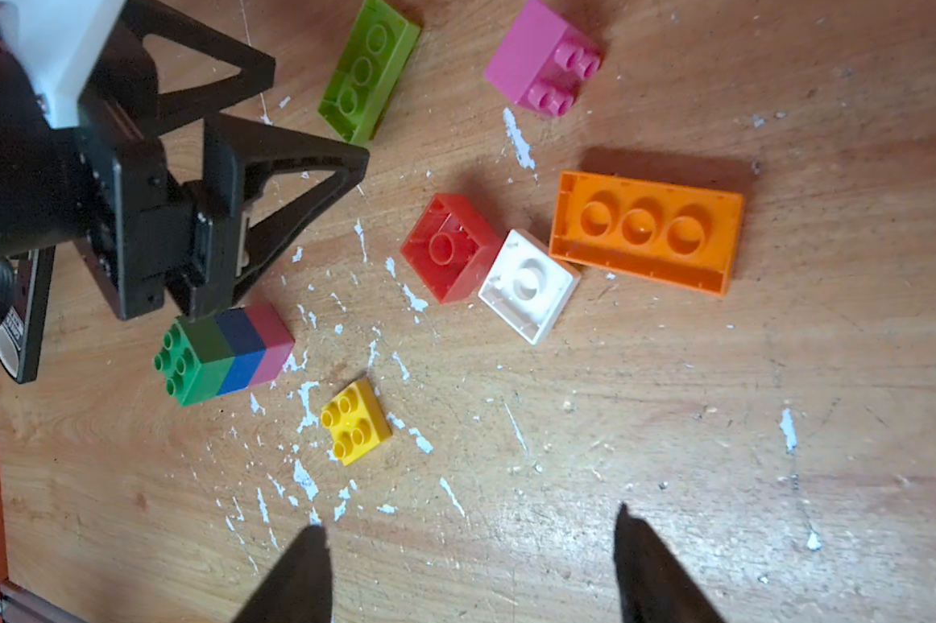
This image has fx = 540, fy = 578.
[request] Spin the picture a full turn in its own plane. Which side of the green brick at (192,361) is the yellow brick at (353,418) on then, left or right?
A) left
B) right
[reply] B
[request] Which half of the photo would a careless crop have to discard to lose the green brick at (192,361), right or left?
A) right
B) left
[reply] B
